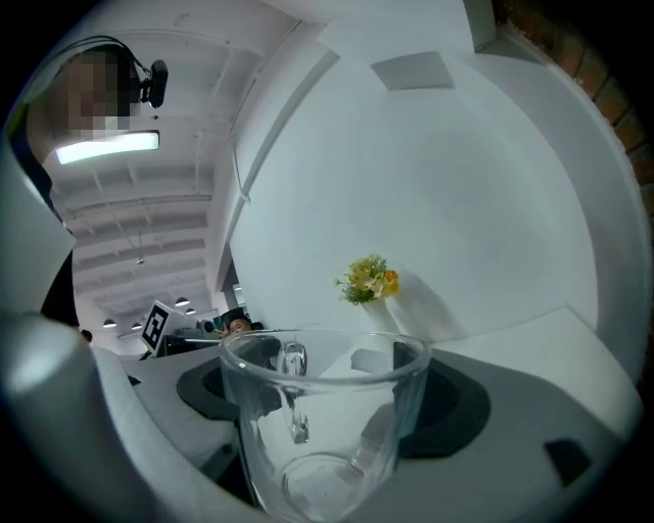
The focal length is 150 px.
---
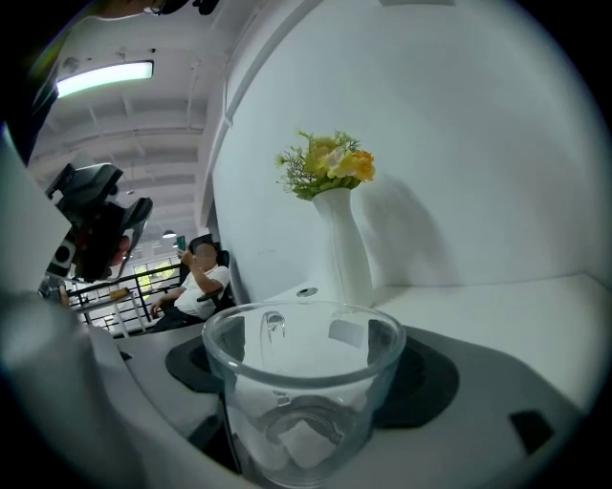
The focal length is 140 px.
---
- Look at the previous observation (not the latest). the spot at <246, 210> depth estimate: 1337 mm
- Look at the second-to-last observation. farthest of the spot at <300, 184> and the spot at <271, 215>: the spot at <271, 215>
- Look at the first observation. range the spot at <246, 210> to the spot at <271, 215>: 523 mm
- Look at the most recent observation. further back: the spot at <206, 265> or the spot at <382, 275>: the spot at <206, 265>
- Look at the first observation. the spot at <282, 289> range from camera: 1047 mm
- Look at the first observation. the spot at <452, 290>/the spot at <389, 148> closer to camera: the spot at <452, 290>
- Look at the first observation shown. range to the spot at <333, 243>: 672 mm
